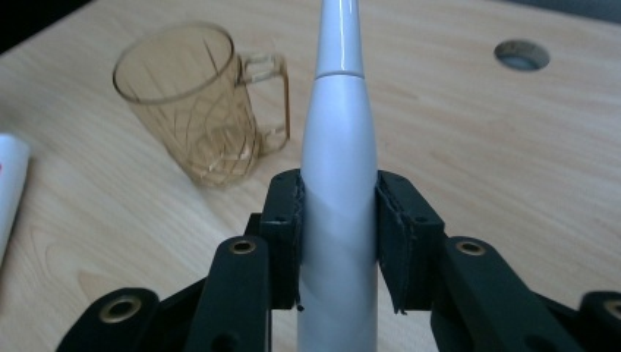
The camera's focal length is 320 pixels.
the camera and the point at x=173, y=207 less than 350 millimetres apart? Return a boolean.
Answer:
true
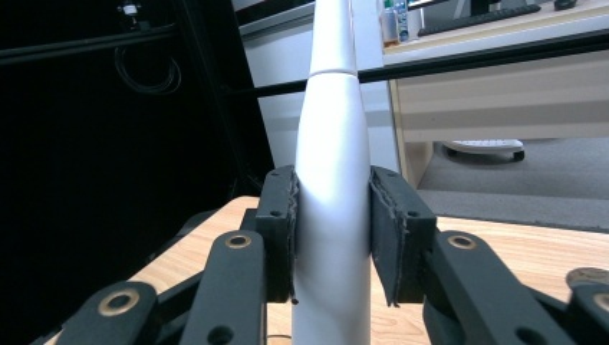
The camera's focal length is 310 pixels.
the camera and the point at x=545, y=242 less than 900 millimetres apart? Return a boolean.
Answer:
true
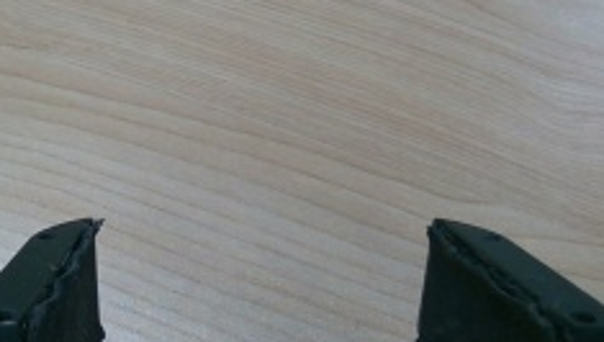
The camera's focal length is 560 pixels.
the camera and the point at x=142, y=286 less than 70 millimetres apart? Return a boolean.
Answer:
false
